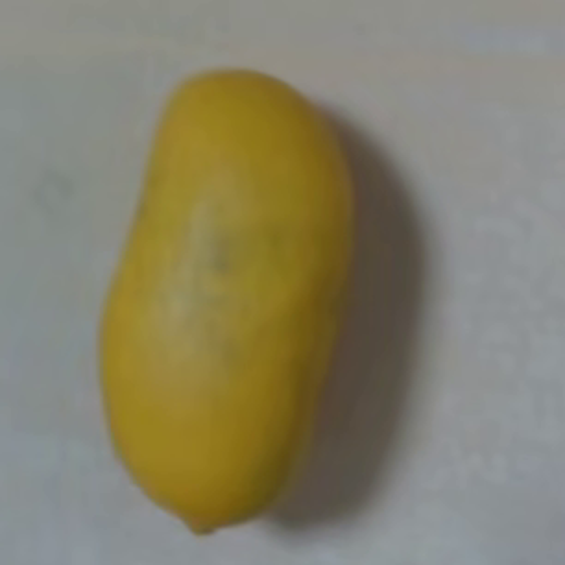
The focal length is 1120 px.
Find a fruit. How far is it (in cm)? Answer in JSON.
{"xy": [231, 279], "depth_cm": 27.2}
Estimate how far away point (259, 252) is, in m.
0.273
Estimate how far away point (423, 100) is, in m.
0.324
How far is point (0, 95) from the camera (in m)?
0.346
